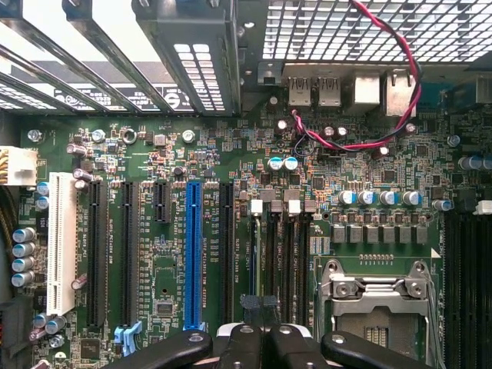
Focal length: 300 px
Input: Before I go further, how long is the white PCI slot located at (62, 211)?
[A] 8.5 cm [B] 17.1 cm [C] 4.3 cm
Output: [A] 8.5 cm
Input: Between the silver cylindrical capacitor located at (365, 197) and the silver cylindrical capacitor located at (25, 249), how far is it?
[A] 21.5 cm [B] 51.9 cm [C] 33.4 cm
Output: [A] 21.5 cm
